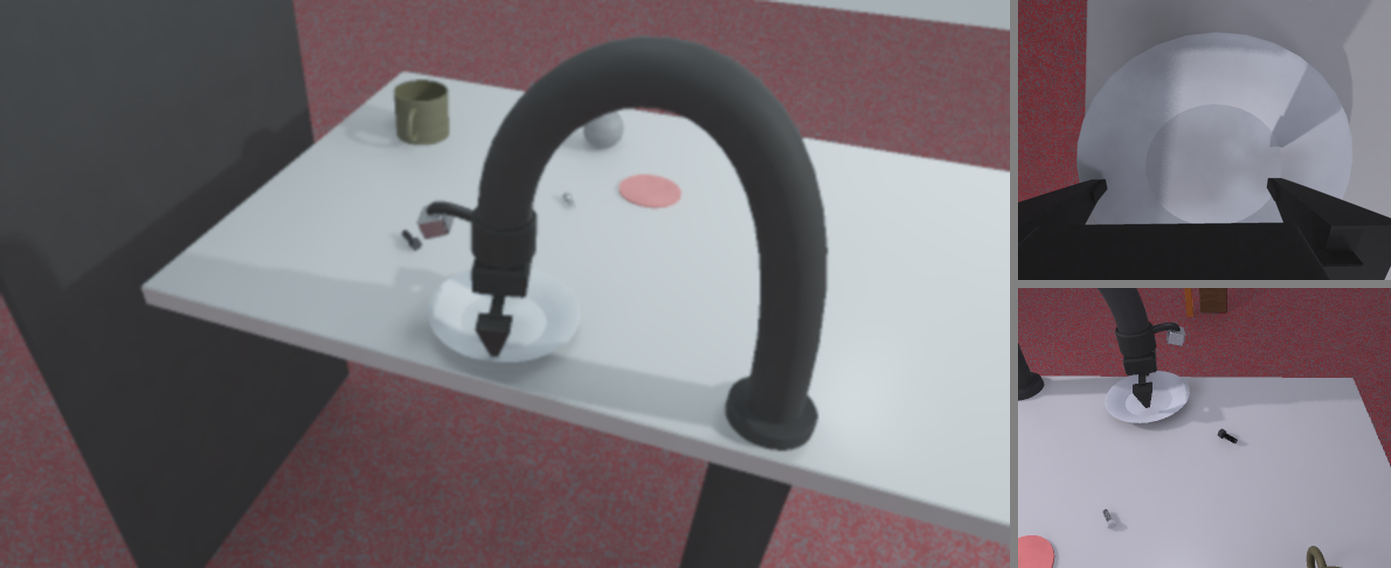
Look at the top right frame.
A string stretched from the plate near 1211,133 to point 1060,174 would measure 1.40 metres.
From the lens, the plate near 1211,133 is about 0.13 metres away.
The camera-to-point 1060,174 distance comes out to 1.18 metres.
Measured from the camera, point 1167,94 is 0.12 metres away.
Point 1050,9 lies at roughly 0.89 metres from the camera.
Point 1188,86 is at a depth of 0.11 metres.
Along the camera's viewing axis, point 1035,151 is 1.13 metres out.
